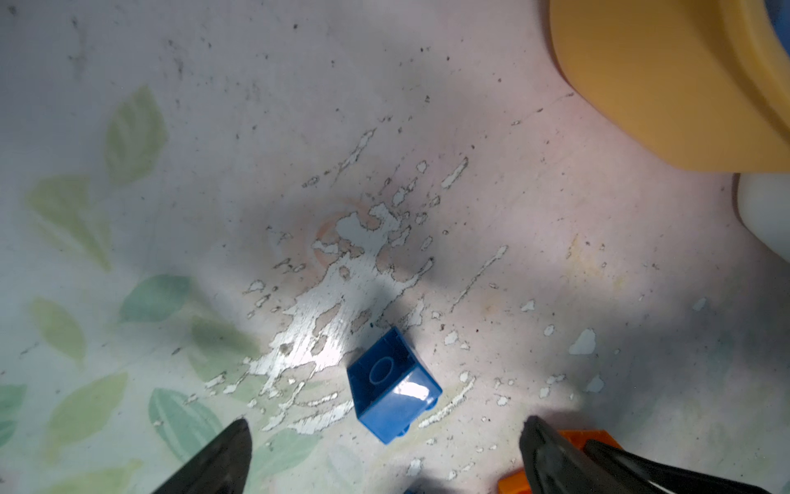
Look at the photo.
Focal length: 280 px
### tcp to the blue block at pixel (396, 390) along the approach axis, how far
0.6 in

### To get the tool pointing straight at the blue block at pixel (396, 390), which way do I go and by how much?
Right by 0.2 in; up by 0.0 in

